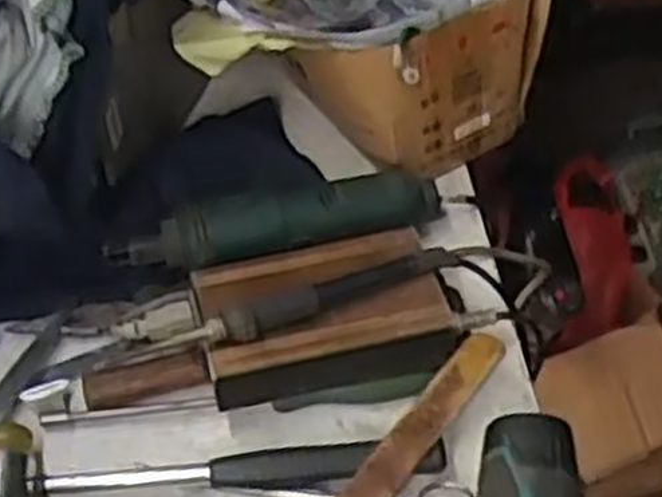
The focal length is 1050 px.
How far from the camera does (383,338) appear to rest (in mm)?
606

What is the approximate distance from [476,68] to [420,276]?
173mm

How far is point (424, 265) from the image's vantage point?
0.627 m

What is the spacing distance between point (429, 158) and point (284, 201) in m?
0.120

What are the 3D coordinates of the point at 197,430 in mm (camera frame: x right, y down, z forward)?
(-81, 110, 628)

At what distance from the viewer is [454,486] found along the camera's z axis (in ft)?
1.918

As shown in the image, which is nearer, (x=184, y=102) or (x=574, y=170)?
(x=184, y=102)

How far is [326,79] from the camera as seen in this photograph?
2.322 feet

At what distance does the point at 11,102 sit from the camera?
22.49 inches

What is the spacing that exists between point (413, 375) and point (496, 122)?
0.723 feet

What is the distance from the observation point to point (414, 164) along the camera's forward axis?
29.65 inches

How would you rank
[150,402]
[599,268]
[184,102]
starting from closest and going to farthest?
[150,402], [184,102], [599,268]

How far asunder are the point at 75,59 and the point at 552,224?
769 mm

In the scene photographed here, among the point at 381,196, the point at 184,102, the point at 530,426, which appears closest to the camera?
the point at 530,426

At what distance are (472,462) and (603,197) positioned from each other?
0.682 m

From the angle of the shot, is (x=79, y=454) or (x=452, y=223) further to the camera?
(x=452, y=223)

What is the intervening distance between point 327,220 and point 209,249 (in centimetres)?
8.0

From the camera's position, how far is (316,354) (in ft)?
1.971

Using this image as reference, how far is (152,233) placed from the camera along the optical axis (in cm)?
69.5

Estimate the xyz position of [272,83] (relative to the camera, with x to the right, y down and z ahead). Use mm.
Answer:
(-45, -125, 806)

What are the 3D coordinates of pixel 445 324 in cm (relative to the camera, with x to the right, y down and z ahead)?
(6.6, 4.4, 61.1)

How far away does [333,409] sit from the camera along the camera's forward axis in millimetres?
635

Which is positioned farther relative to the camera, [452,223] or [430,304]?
[452,223]
